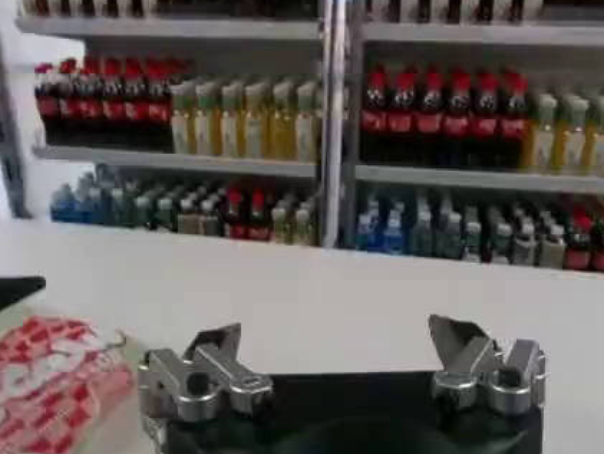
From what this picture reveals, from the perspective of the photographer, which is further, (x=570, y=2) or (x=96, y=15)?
(x=96, y=15)

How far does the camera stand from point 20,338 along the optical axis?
0.40 meters

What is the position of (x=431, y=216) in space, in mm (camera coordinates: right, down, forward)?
(363, -30, 1317)

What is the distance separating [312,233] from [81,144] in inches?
28.89

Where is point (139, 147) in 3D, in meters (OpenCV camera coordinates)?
(-0.471, -0.232, 1.413)

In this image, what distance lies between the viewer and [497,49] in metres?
1.40

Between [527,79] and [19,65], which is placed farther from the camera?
[19,65]

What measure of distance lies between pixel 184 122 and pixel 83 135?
336 millimetres

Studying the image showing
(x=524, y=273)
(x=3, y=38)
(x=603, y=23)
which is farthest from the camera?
(x=3, y=38)

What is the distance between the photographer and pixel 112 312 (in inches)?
18.81

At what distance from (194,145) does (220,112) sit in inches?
4.79

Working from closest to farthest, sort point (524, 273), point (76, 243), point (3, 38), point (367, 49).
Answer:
point (524, 273)
point (76, 243)
point (367, 49)
point (3, 38)

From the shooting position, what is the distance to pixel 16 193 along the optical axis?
2.25 metres

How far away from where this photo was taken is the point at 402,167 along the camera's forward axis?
1.25m

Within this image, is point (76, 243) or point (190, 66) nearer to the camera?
point (76, 243)

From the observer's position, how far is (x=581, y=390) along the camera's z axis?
367 millimetres

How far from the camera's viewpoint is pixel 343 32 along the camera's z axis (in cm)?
111.2

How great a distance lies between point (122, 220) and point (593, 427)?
1410 millimetres

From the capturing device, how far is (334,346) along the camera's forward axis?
1.389 ft

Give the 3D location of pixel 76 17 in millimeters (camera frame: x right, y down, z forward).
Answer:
(-620, -575, 1342)

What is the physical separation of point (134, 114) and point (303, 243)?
60.9 cm

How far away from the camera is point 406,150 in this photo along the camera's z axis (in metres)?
1.28

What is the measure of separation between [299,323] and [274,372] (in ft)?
0.24
